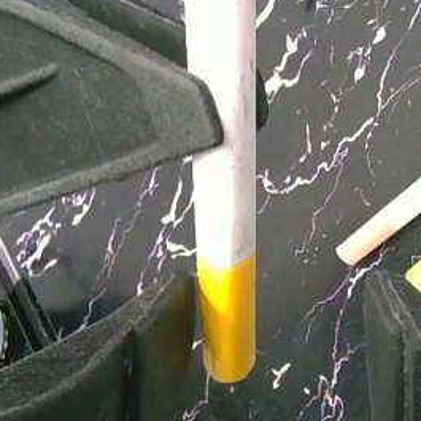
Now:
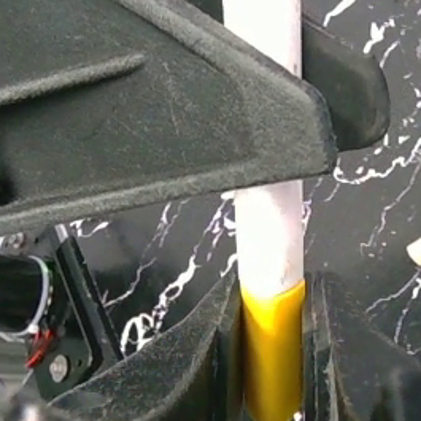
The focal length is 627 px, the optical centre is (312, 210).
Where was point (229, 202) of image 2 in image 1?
[168, 226]
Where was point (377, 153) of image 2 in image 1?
[302, 160]
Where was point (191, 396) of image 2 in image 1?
on the gripper
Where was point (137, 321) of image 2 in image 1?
hidden
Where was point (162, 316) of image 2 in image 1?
hidden
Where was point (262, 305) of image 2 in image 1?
moved
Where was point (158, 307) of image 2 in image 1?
hidden
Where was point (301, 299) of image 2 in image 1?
moved
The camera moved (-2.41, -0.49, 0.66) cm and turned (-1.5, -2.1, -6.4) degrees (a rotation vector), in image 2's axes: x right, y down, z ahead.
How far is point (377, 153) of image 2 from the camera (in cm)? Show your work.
In image 1: (302, 160)
Lens distortion: small
With the camera's turn undone = (302, 160) rotated by (1.5, 2.1, 6.4) degrees = (332, 144)
Shift in x = 332 - 377 = -45 px
Pixels from centre = 332 - 312 = 20 px
Depth = (focal length × move right - pixels from centre × move ahead) / shift = (627 × (-2.41) - 20 × 0.66) / (-45) = (-1511.07 - 13.2) / (-45) = -1524.27 / (-45) = 33.9 cm
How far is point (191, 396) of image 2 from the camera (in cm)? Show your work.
In image 1: it moves with the camera, so can't triangulate
Estimated depth ≈ 7.3 cm
